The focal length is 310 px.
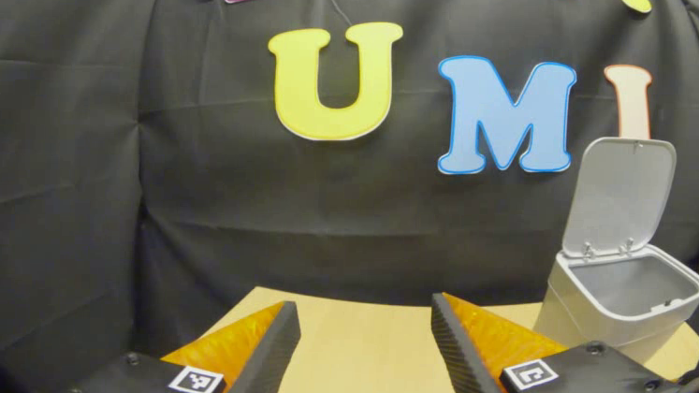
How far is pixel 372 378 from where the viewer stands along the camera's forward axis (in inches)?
19.76

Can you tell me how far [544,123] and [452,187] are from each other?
32.6 centimetres

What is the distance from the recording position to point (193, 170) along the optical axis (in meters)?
0.864

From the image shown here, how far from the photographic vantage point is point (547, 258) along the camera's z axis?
0.735m

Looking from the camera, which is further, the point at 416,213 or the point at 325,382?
the point at 416,213

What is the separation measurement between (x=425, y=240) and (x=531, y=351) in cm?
73.1

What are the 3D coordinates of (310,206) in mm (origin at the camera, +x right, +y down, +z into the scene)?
(-109, 32, 828)

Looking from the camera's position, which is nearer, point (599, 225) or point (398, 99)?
point (599, 225)

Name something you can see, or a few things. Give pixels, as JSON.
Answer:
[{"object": "black cloth wall", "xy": [42, 152]}, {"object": "garbage bin", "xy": [617, 292]}]

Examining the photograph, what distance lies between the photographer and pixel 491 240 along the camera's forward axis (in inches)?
29.82

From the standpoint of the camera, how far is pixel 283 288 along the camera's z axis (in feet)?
3.024

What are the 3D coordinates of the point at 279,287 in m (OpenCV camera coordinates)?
(-0.229, 0.342, 0.923)

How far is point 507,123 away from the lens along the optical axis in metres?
0.676

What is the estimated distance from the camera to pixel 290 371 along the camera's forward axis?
519 millimetres

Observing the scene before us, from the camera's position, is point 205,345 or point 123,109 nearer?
point 205,345

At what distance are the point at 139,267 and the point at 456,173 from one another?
42.94 inches

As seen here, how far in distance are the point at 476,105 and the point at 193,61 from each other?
2.893 ft

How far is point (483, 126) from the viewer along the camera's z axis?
2.268 feet
